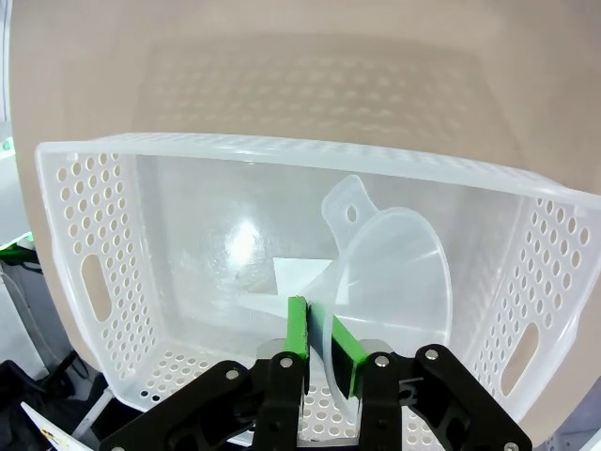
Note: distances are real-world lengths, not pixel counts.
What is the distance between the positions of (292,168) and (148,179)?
0.11m

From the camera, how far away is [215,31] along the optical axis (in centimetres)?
17.4

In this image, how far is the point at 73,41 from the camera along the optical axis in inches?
7.53

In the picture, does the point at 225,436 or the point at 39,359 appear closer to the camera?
the point at 225,436

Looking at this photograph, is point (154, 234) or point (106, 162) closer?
point (106, 162)

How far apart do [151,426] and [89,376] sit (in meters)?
2.51

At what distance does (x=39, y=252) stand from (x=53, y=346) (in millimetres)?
2579

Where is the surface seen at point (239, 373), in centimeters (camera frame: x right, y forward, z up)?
(-2.0, 10.4, -4.7)

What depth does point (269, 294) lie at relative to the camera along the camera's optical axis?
0.800 feet

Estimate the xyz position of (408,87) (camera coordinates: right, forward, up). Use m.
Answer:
(0.058, 0.168, 0.078)

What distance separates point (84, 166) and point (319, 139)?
14.5 cm

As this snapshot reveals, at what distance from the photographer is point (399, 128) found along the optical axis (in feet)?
0.58

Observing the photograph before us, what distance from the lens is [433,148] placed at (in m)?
0.18

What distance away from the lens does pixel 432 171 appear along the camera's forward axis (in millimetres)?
111

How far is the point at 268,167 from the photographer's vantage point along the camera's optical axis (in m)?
0.20

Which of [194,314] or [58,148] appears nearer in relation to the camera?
[58,148]

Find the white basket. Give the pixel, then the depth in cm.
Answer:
[85, 215], 18.5 cm

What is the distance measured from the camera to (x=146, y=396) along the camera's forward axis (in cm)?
23.6

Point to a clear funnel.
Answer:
(394, 272)
